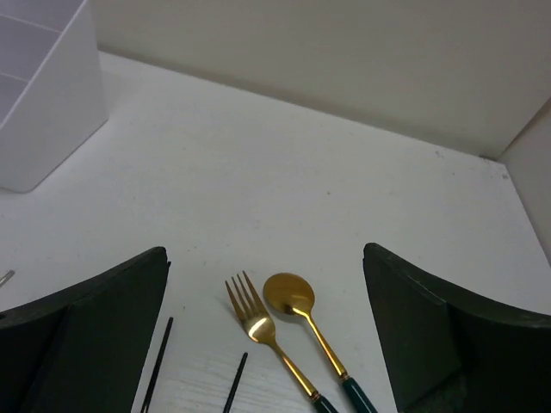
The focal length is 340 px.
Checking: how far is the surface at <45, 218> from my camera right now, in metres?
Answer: 0.294 m
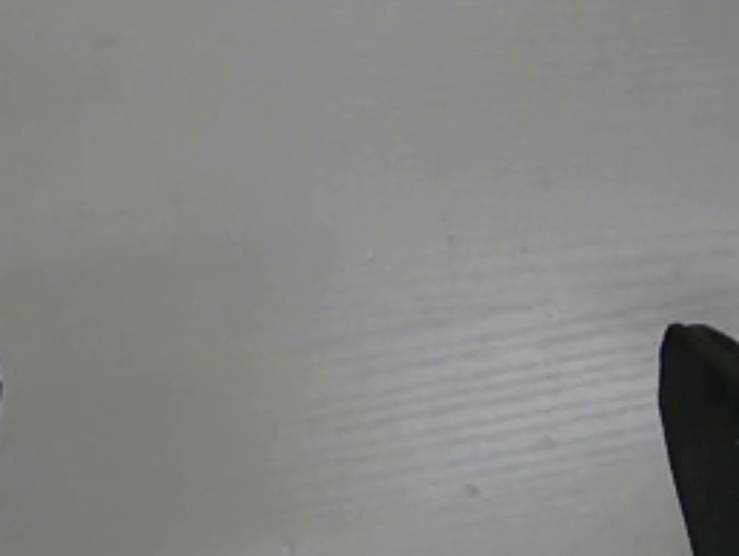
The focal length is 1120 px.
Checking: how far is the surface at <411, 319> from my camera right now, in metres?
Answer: 0.304 m
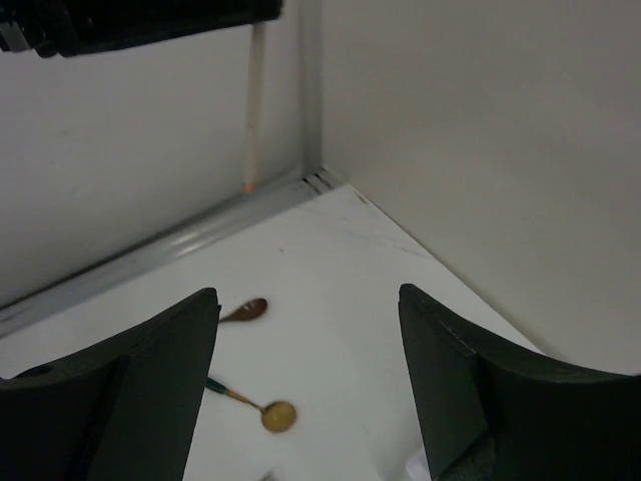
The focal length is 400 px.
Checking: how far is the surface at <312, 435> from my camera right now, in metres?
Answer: 0.484 m
